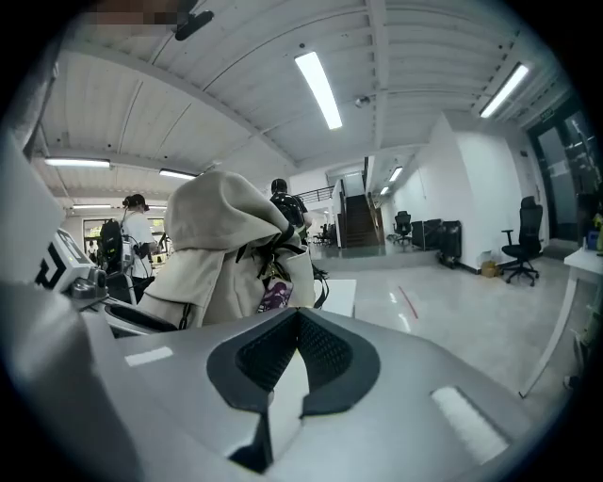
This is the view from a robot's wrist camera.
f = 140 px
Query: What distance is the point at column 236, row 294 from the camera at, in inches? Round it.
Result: ~9in
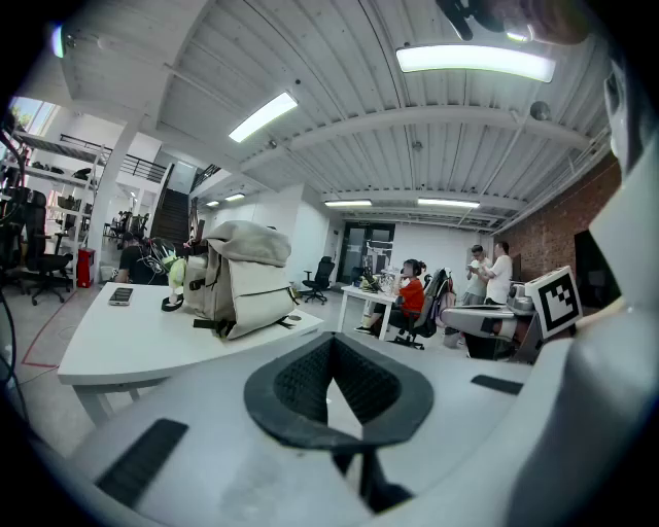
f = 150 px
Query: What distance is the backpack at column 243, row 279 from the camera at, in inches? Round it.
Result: ~17in
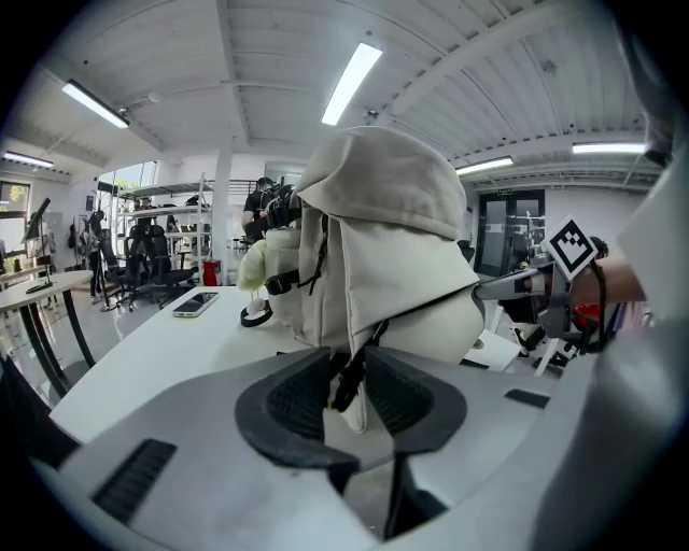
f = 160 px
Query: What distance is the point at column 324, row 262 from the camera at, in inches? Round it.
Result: ~9in
